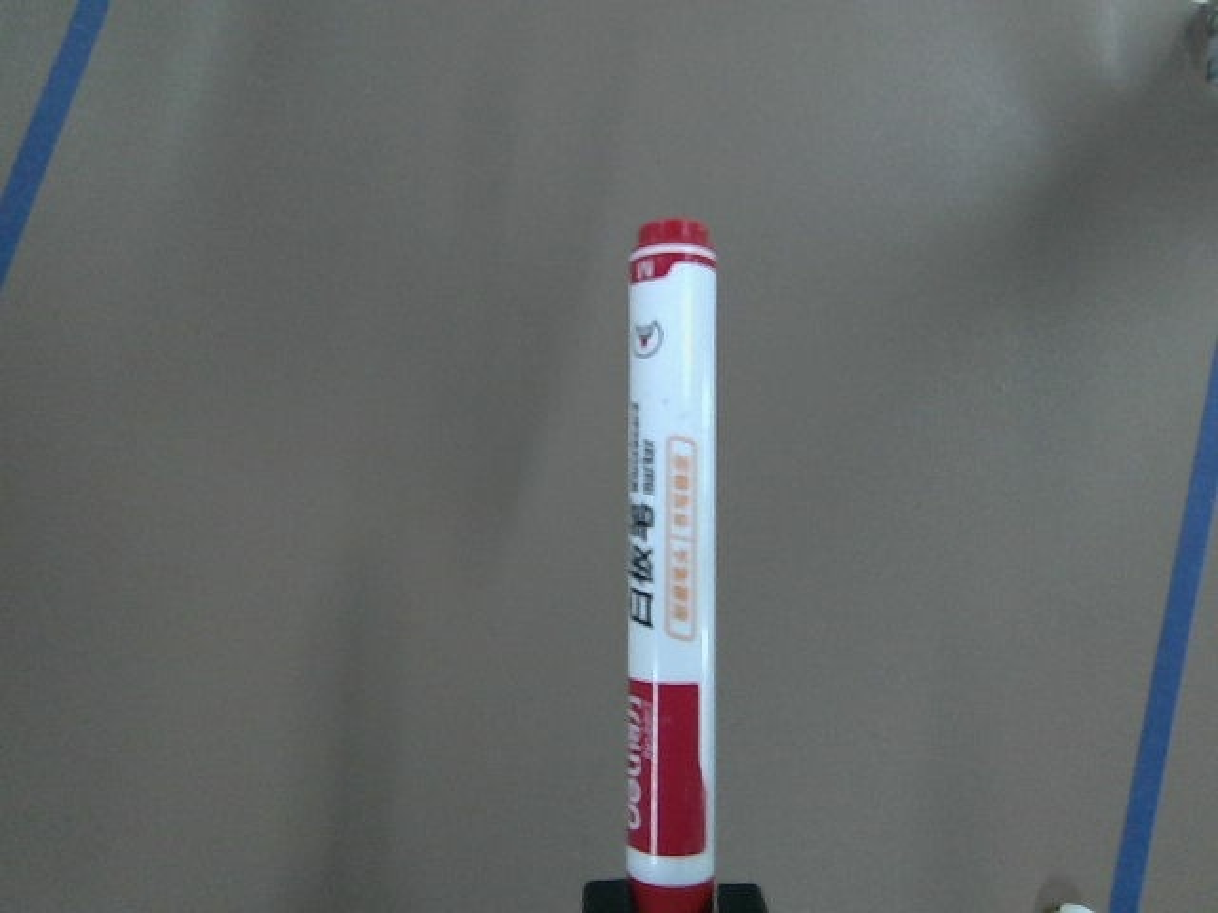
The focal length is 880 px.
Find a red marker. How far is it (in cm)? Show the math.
Position in the image: (668, 573)
Endpoints: (628, 566), (715, 565)
Size in the image = sqrt((715 - 628)^2 + (566 - 565)^2) = 87 px
Physical size: about 1.4 cm
Depth = focal length * physical size / size in the image = 880 * 1.4 / 87 = 14.2 cm
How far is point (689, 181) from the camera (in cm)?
29.4
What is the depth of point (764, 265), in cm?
29.3
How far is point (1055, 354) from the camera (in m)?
0.296
